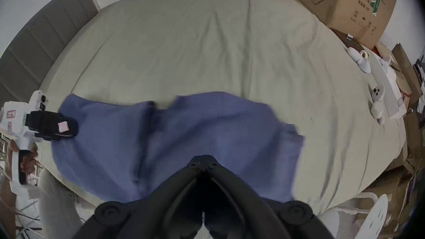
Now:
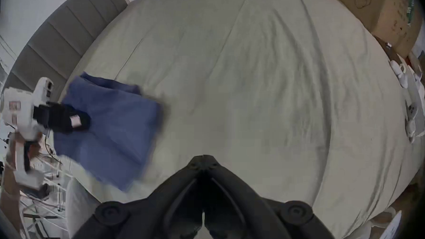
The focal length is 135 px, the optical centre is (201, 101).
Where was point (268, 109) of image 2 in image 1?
[184, 94]
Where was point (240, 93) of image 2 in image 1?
[163, 83]
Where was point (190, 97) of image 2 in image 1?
[127, 89]
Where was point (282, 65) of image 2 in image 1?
[205, 57]
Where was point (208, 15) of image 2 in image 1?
[156, 21]
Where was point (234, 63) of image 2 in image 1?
[164, 60]
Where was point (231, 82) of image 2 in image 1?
[158, 75]
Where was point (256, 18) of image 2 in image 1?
[195, 20]
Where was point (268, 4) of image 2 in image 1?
[212, 7]
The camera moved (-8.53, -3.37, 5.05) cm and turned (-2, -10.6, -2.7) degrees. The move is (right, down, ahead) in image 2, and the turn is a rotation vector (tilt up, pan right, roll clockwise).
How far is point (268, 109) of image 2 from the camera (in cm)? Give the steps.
Same point in image 1: (184, 94)
Lens distortion: too large to triangulate
Depth ≈ 18.4 cm
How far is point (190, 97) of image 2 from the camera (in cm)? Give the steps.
Same point in image 1: (127, 89)
Lens distortion: too large to triangulate
Depth ≈ 22.6 cm
